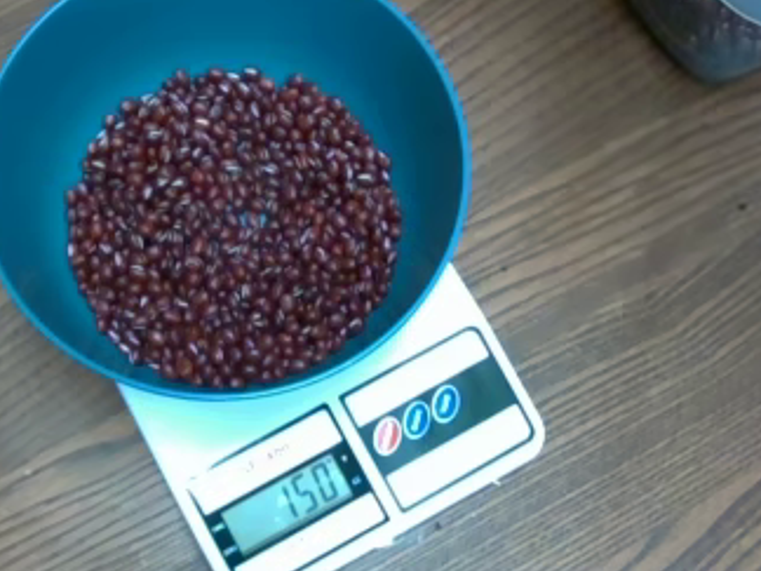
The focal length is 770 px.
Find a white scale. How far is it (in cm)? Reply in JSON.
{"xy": [315, 468], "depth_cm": 32.1}
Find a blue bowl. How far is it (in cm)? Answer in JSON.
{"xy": [290, 19], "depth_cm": 29.8}
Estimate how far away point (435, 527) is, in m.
0.333
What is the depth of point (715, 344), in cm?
35.1
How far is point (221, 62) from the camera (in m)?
0.318
